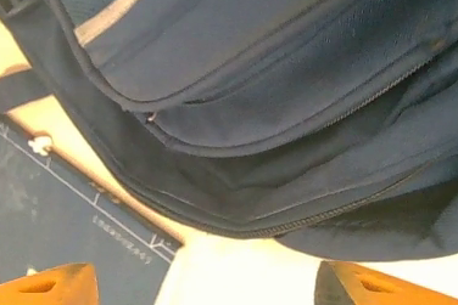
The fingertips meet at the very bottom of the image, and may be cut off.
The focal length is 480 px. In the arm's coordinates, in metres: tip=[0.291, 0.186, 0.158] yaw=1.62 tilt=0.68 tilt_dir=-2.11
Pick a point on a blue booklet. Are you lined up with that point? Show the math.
Blue booklet: pixel (35, 213)
Where the gripper would land if it went straight down: (362, 189)
Gap right in the picture ≈ -0.244 m
Gap up in the picture ≈ -0.059 m
Picture right, in the arm's axes = (cos(yaw), sin(yaw)) = (cos(1.62), sin(1.62)) = (-0.049, 0.999)
Picture up, in the arm's axes = (-sin(yaw), cos(yaw)) = (-0.999, -0.049)
Move = gap right × picture right + gap up × picture up = -0.244 × (-0.049, 0.999) + (-0.059) × (-0.999, -0.049) = (0.071, -0.241) m
New position = tip + move = (0.291, 0.186) + (0.071, -0.241) = (0.362, -0.055) m
Length of the move = √(0.071² + (-0.241)²) = 0.251 m
Lined up (within 0.02 m)? 0.251 ≥ 0.02, so no
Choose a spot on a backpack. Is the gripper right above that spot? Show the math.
Backpack: pixel (299, 27)
Where the gripper would land if it went straight down: (362, 189)
Gap right in the picture ≈ -0.015 m
Gap up in the picture ≈ 0.058 m
Picture right, in the arm's axes = (cos(yaw), sin(yaw)) = (cos(1.62), sin(1.62)) = (-0.049, 0.999)
Picture up, in the arm's axes = (-sin(yaw), cos(yaw)) = (-0.999, -0.049)
Move = gap right × picture right + gap up × picture up = -0.015 × (-0.049, 0.999) + 0.058 × (-0.999, -0.049) = (-0.057, -0.018) m
New position = tip + move = (0.291, 0.186) + (-0.057, -0.018) = (0.234, 0.168) m
Length of the move = √((-0.057)² + (-0.018)²) = 0.060 m
Lined up (within 0.02 m)? 0.060 ≥ 0.02, so no
